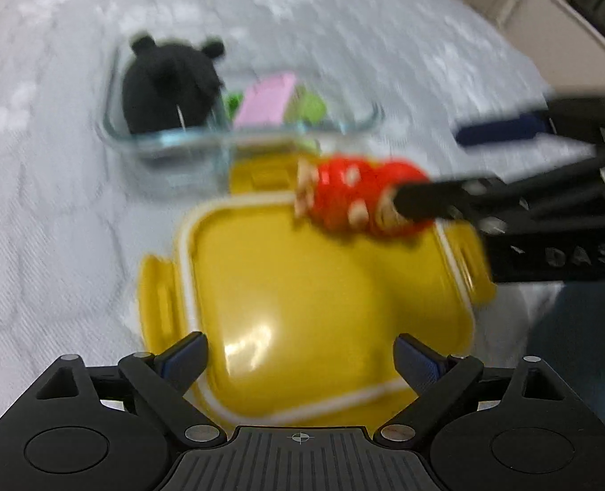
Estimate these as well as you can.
The depth of pixel (75, 245) is 170 mm.
The distance from pixel (498, 340) to pixel (75, 245) is 301 mm.
From the viewpoint of this photo, pixel (313, 278) is 196 mm away.
Pixel (82, 267) appears at a camera distance of 166 mm.
